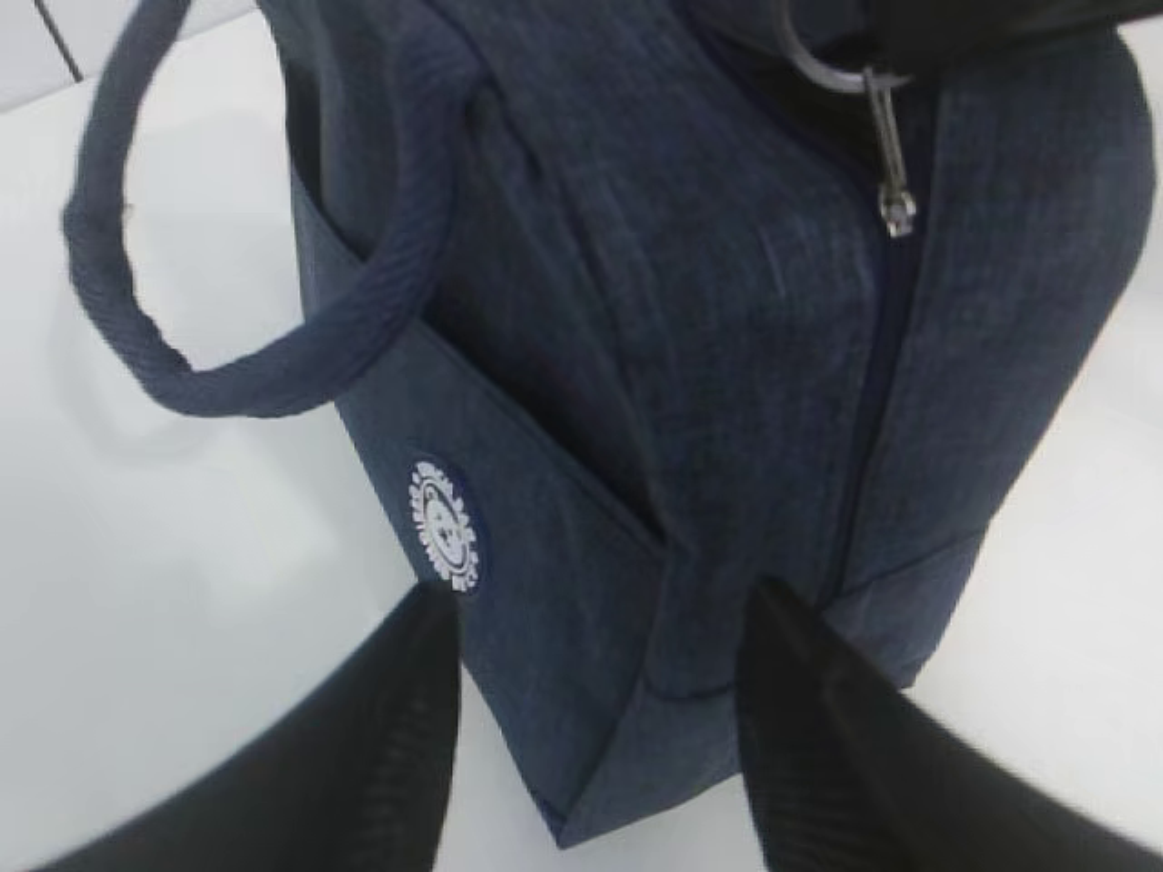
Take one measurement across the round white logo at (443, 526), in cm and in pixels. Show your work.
True span ≈ 3.5 cm
Endpoints: (420, 462), (468, 591)
Apparent span = √((468 − 420)² + (591 − 462)²) = 138 px
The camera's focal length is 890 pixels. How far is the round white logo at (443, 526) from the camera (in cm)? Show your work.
Depth = focal length × true span / apparent span = 890 × 3.5 / 138 = 22.6 cm
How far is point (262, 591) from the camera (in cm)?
29.9
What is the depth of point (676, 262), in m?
0.129
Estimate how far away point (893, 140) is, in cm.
13.2
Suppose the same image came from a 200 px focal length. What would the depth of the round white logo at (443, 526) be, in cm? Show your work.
Depth = focal length × true span / apparent span = 200 × 3.5 / 138 = 5.1 cm
